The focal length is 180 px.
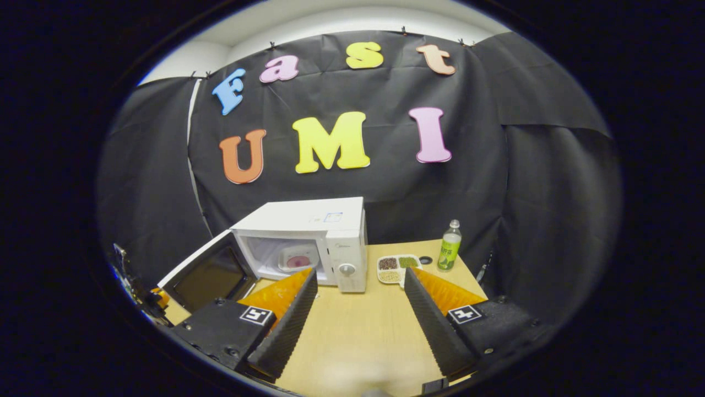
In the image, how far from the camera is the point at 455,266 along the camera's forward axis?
0.535 metres

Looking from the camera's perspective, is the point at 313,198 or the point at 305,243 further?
the point at 313,198

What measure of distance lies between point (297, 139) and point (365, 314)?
2.801ft

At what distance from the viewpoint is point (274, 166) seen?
81.9 centimetres

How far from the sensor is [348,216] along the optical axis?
51.2 cm

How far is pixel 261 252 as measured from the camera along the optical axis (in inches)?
22.83

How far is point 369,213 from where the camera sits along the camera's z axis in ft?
2.864

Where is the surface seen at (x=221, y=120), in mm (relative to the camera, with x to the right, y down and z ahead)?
(-821, -571, 730)

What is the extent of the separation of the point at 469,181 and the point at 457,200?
13.0 centimetres

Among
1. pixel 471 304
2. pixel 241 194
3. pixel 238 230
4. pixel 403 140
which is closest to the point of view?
pixel 471 304

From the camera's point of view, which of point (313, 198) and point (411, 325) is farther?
point (313, 198)

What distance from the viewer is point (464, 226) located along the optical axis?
83.2 cm

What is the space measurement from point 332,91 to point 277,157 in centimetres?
46.9

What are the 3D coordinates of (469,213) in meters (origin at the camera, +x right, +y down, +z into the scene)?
(0.616, 0.067, 0.805)

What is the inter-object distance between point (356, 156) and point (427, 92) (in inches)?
21.07

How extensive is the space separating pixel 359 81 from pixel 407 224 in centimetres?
86.0

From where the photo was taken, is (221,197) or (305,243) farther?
(221,197)

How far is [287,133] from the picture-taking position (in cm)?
76.5

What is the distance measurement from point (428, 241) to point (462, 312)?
0.756 meters

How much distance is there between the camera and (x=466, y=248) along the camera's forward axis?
2.866ft

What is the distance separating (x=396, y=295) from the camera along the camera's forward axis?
45.5 centimetres

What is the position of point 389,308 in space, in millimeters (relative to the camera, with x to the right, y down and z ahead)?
(98, 338, 408)

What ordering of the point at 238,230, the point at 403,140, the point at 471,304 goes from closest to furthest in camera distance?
the point at 471,304
the point at 238,230
the point at 403,140
